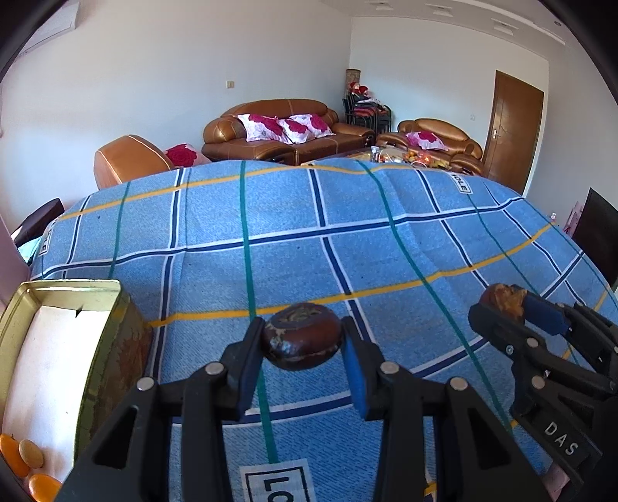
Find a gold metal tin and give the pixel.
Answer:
[101,350]

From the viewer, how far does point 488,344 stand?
0.462 feet

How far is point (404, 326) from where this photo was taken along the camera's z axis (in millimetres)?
165

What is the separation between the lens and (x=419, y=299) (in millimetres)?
186

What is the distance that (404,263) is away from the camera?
218 mm

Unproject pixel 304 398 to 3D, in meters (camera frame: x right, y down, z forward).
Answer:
(0.001, 0.081, 0.126)

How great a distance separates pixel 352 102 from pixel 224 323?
4.073 metres

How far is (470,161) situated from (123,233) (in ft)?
11.226

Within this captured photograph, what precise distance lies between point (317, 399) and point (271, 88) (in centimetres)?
324.9

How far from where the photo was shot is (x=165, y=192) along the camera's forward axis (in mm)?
231

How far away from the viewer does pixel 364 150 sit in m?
2.734

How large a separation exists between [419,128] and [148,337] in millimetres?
3809

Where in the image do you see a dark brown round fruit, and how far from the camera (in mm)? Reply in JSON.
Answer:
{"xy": [302, 335], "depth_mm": 96}

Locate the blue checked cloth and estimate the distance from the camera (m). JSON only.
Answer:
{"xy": [348, 247], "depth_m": 0.230}

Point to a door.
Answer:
(512, 128)

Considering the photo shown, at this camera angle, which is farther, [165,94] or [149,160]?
[165,94]

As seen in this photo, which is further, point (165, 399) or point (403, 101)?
point (403, 101)

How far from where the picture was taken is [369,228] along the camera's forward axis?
0.241 m

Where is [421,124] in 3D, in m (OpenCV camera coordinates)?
(1.777, -2.084, 2.734)

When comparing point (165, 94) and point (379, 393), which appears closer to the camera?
point (379, 393)

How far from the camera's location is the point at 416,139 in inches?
100.58
